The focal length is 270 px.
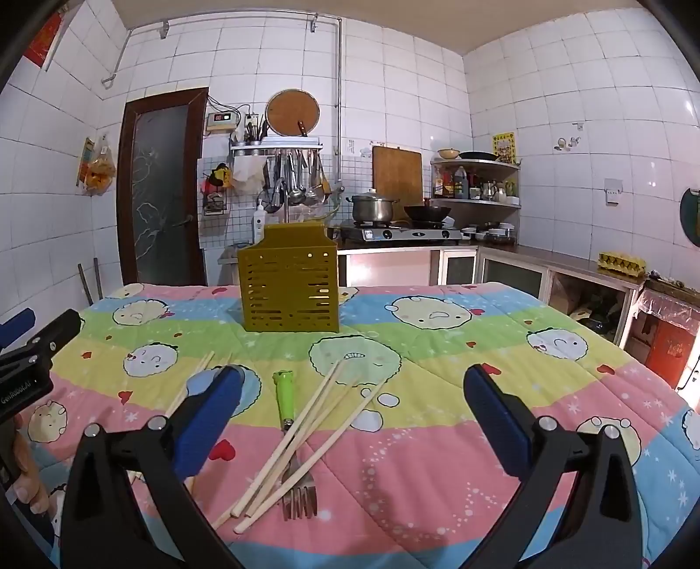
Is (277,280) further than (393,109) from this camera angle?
No

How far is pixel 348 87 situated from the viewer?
1.600 m

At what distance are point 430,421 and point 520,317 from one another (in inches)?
11.68

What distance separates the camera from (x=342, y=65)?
1.518 metres

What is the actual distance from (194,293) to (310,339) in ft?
1.211

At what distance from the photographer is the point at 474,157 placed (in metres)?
1.779

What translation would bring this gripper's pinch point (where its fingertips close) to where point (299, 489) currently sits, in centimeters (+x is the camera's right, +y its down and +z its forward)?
(-3.7, 10.3, 1.6)

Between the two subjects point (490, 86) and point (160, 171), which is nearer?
point (160, 171)

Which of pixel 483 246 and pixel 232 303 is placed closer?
pixel 232 303

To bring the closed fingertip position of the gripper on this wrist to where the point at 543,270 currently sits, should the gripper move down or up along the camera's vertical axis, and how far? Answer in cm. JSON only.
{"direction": "up", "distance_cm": 12.7}

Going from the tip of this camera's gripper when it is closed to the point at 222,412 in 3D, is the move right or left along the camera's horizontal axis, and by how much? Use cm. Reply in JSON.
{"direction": "left", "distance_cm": 5.0}

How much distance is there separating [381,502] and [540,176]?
87.39 inches

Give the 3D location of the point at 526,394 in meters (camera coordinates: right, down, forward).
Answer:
(0.185, 0.113, 0.225)

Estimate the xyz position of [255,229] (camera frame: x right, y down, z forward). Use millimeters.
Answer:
(-602, -362, 1592)

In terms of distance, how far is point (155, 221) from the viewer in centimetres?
139.5

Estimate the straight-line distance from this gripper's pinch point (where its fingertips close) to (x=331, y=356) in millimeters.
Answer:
209

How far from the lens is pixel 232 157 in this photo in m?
1.391

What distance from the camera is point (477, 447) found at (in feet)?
0.571

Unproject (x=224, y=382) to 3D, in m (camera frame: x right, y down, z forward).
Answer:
(-0.049, 0.037, 0.092)

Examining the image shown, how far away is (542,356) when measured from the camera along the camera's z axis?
278mm

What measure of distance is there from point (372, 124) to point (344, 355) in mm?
1927

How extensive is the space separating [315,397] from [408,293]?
35.3 cm

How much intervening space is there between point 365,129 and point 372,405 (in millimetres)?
1968

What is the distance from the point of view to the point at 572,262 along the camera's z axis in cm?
117.6

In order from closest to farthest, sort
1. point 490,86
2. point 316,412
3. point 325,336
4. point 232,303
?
point 316,412
point 325,336
point 232,303
point 490,86

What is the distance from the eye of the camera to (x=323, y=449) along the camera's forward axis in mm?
184

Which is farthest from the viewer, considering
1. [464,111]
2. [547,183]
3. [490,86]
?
[464,111]
